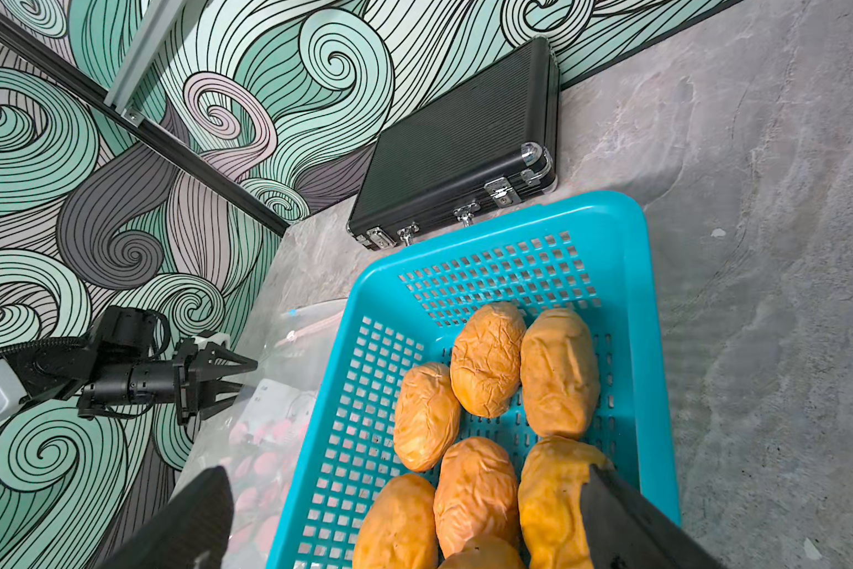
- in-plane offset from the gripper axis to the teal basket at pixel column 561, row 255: right by 116 mm, then down by 25 mm
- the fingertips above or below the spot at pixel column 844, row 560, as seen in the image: above
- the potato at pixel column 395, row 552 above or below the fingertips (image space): below
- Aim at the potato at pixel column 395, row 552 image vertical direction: down
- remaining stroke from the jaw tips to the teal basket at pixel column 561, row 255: 202 mm
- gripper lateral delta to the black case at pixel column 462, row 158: right by 61 mm
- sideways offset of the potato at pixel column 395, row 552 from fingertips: left by 10 mm
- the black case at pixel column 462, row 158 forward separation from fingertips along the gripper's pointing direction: 395 mm
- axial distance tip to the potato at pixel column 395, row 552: 98 mm
